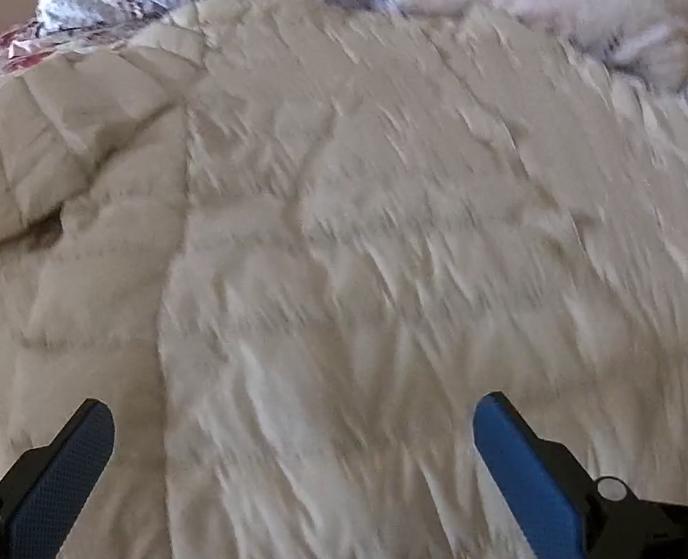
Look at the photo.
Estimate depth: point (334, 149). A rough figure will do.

23 cm

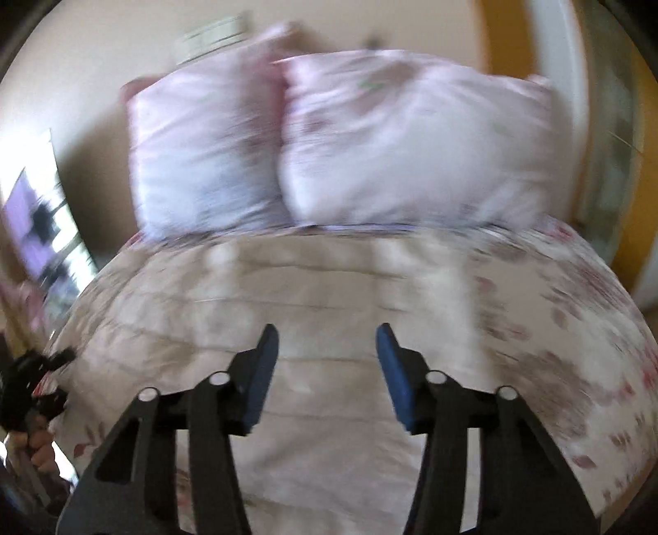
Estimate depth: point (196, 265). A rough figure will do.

30 cm

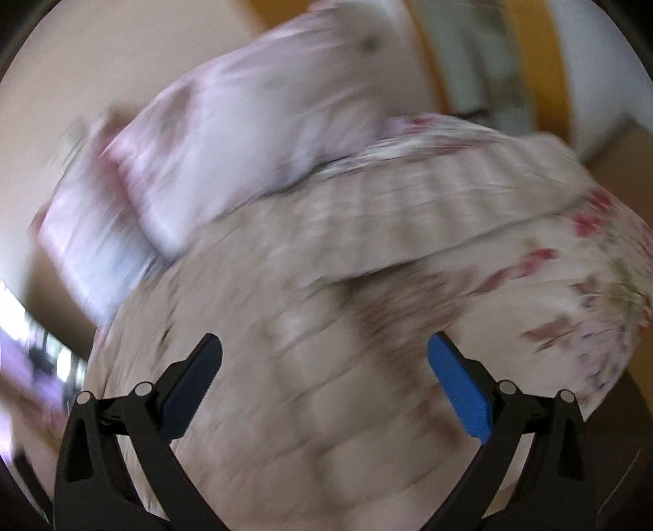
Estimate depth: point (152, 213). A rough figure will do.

44 cm

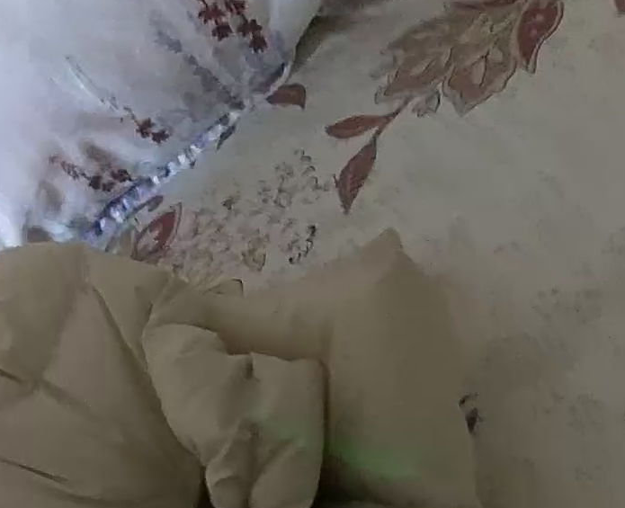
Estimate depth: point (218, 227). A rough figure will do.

23 cm

